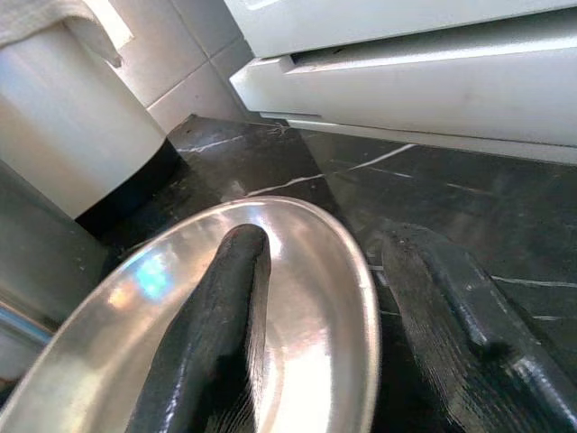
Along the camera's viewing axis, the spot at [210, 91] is 56.5 cm out.
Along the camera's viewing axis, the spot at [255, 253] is 8.3 cm out.
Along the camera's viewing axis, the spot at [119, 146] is 36.1 cm out.
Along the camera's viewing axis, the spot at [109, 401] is 18.6 cm out.
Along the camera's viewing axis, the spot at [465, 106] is 22.1 cm out.
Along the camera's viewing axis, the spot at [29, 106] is 30.9 cm out.
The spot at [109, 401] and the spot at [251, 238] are 16.0 cm apart.
